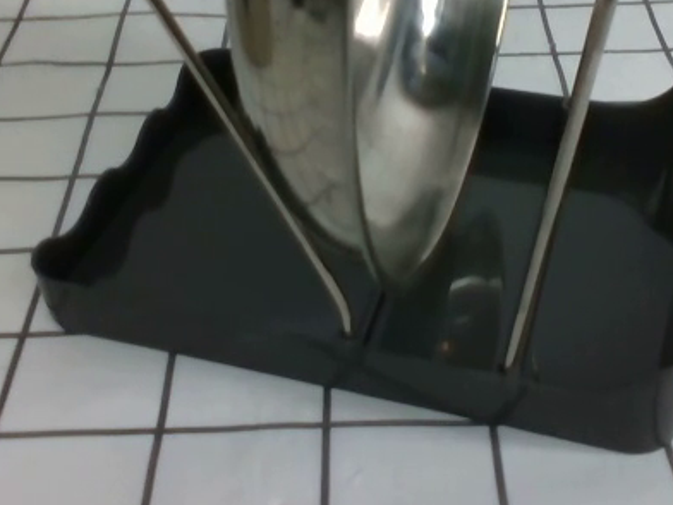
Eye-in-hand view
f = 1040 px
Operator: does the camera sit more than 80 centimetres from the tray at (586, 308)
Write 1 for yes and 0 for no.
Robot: 0
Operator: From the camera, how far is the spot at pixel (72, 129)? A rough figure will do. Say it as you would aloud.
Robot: Forty-two centimetres
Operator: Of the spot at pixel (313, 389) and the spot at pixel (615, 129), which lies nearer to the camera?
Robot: The spot at pixel (313, 389)
